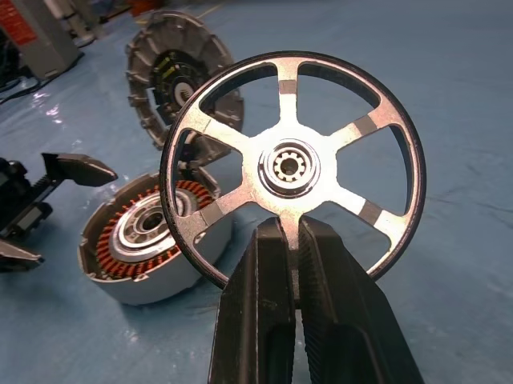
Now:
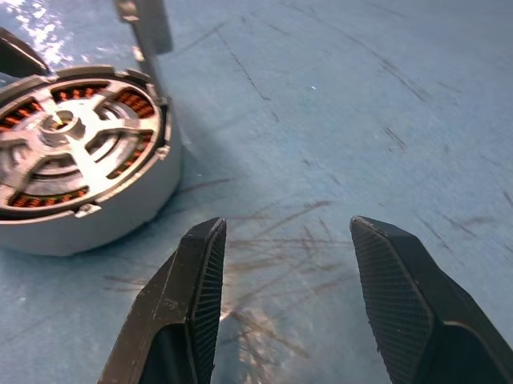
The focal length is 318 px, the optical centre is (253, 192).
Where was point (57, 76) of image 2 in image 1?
[126, 184]
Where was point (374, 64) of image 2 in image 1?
[347, 105]
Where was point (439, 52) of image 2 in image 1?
[396, 80]
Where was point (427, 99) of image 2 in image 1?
hidden
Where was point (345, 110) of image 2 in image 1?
hidden
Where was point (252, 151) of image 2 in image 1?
hidden
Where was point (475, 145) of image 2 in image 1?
[440, 138]
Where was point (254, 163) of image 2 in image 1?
hidden
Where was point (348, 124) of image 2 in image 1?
hidden
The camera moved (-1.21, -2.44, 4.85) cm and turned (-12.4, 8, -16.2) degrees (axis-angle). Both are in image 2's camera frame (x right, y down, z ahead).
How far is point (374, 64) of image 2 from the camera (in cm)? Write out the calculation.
Same point in image 1: (347, 105)
Lens distortion: small
Without the rotation = (347, 105) rotated by (12.4, -8, 16.2) degrees = (337, 57)
Shift in x = 337 - 374 = -37 px
Pixels from centre = 337 - 253 = 84 px
Depth = (focal length · move right - pixels from centre · move ahead) / shift = (318 · (-1.21) - 84 · 4.85) / (-37) = (-384.78 - 407.4) / (-37) = -792.18 / (-37) = 21.4 cm
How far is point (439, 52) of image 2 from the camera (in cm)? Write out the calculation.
Same point in image 1: (396, 80)
Lens distortion: small
Without the rotation = (396, 80) rotated by (12.4, -8, 16.2) degrees = (391, 47)
Shift in x = 391 - 439 = -48 px
Pixels from centre = 391 - 253 = 138 px
Depth = (focal length · move right - pixels from centre · move ahead) / shift = (318 · (-1.21) - 138 · 4.85) / (-48) = (-384.78 - 669.3) / (-48) = -1054.08 / (-48) = 22.0 cm
